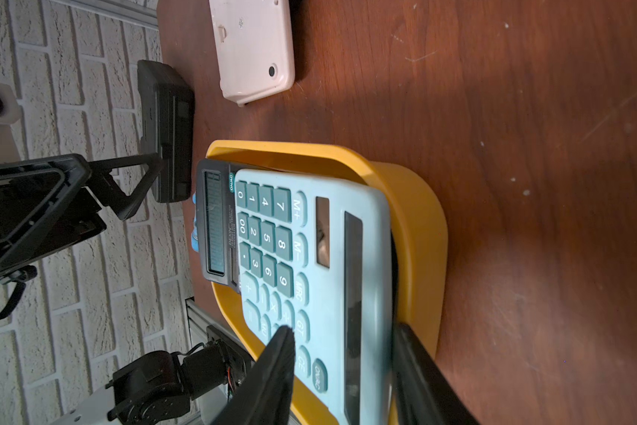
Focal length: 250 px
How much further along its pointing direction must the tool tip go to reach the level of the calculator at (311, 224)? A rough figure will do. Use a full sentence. The forward offset of the calculator at (311, 224) from the gripper's fingertips along the gripper's pointing direction is 3 centimeters.
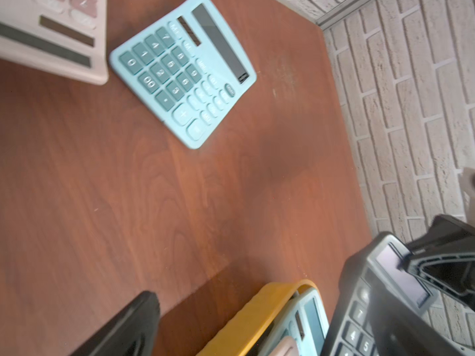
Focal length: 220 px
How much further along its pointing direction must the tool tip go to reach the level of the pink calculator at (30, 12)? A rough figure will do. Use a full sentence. The forward offset of the pink calculator at (30, 12) from the gripper's fingertips along the gripper's pointing direction is 13 centimeters.
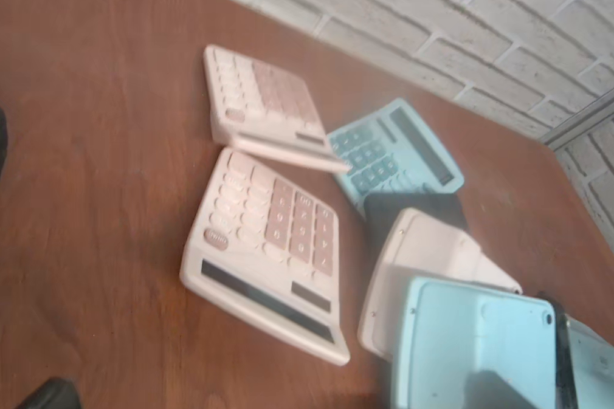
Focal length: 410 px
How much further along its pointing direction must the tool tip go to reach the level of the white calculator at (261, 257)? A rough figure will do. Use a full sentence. The forward offset of the white calculator at (261, 257) from the gripper's fingertips along the gripper's pointing direction is 16 centimeters.
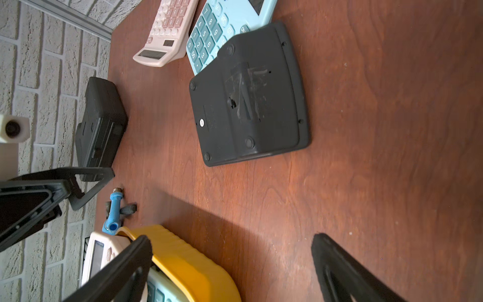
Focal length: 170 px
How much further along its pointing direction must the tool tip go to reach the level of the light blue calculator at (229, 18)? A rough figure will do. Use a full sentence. The forward offset of the light blue calculator at (229, 18) from the gripper's fingertips along the gripper's pointing direction is 18 centimeters.
